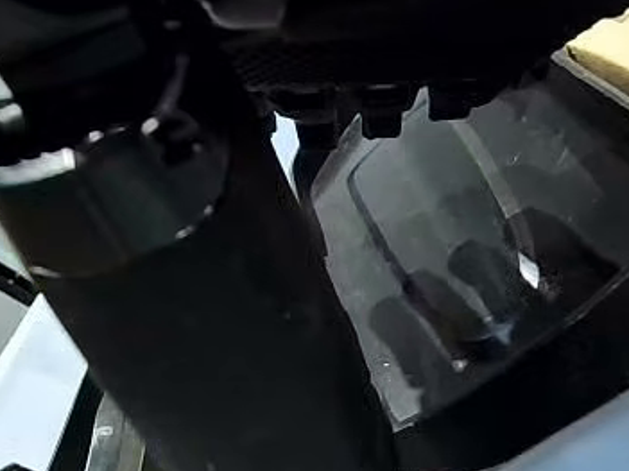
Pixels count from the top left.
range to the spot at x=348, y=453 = 7.3 centimeters
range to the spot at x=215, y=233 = 5.7 centimeters
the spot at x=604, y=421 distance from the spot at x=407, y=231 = 20.7 centimeters
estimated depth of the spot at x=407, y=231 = 26.6 centimeters
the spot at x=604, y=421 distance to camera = 6.1 centimeters
